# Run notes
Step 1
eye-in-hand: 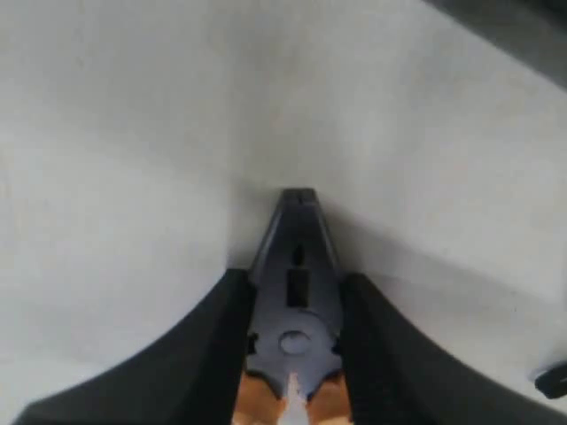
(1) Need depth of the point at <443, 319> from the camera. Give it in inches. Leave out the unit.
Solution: 5.1
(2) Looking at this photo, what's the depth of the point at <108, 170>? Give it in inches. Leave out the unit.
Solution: 4.0
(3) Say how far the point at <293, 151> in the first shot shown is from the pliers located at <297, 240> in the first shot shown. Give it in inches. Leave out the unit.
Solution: 0.8
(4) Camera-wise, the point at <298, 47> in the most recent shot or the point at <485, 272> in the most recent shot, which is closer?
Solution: point at <298, 47> in the most recent shot
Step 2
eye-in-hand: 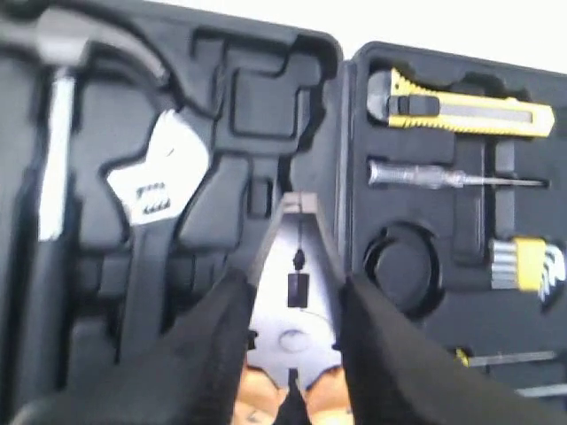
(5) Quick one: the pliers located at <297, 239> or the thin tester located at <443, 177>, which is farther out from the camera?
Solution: thin tester
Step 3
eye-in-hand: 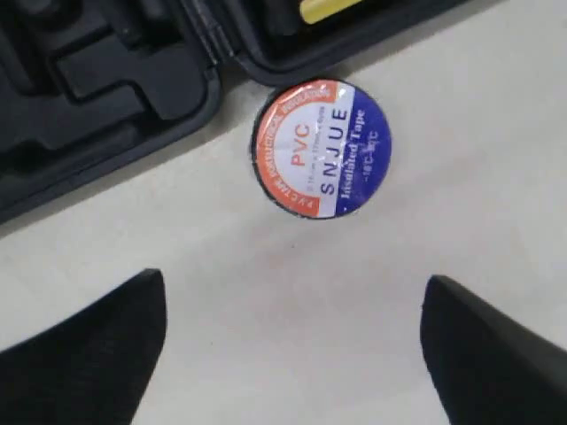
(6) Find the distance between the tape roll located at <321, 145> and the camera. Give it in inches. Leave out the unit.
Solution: 6.4
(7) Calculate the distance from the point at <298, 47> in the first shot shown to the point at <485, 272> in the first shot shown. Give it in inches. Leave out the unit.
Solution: 3.1
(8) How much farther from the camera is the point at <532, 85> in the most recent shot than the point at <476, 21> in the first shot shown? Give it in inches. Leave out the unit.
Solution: 3.5
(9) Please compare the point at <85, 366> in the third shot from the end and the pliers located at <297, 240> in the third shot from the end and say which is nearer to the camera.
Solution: pliers located at <297, 240> in the third shot from the end
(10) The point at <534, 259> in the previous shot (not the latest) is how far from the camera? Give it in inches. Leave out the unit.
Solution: 12.1
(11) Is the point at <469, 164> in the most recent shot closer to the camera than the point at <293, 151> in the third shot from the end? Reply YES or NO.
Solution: NO
